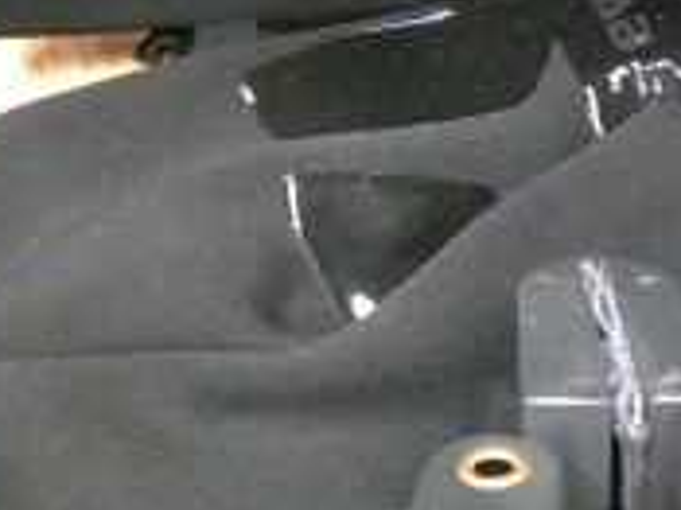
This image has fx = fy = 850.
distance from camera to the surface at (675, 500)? 7.2 centimetres
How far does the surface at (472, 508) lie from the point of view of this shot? 6.4 centimetres
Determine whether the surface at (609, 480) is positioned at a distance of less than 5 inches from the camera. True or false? True
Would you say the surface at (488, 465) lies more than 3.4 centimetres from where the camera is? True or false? True
